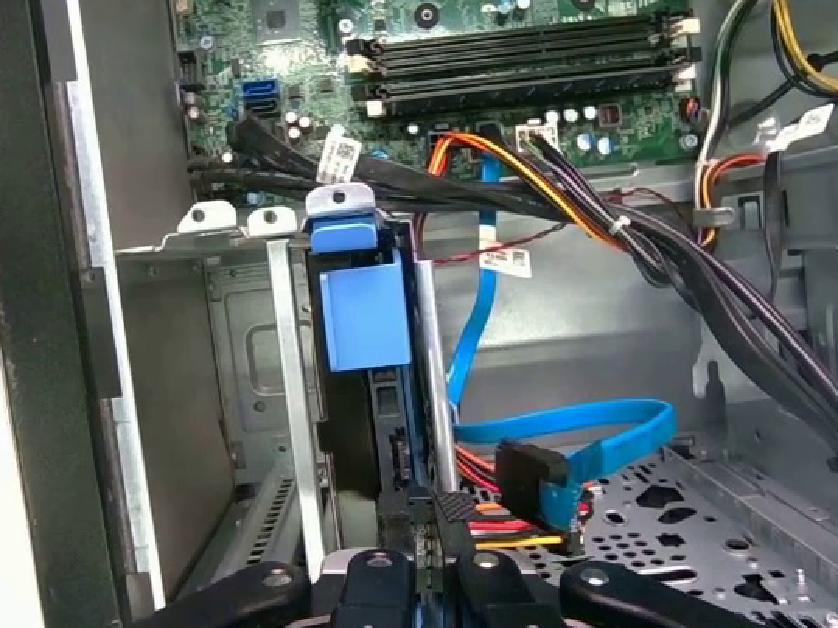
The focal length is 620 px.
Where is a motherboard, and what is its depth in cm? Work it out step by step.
Pixel: (391, 24)
Endpoints: (174, 34), (689, 34)
Span in pixels = 689 − 174 = 515 px
Actual span ≈ 23.8 cm
Distance from the camera = focal length × actual span ÷ span in pixels = 620 × 23.8 ÷ 515 = 28.7 cm
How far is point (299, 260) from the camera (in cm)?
16.5
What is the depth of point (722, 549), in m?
0.22
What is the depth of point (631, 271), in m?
0.31
